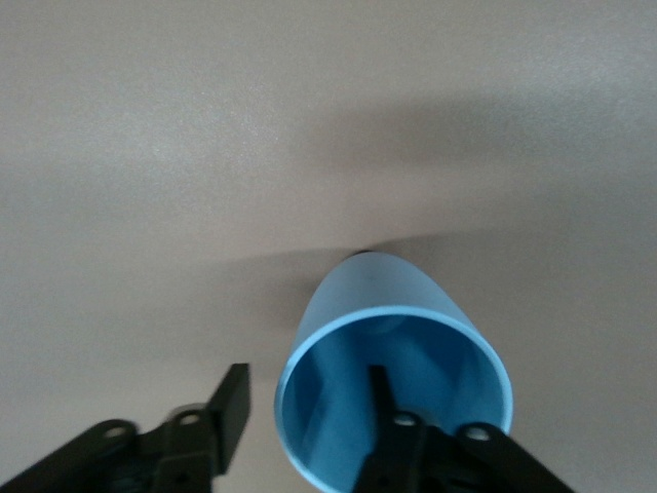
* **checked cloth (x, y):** checked cloth not found
* **blue cup in view:** yes
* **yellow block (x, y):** not in this picture
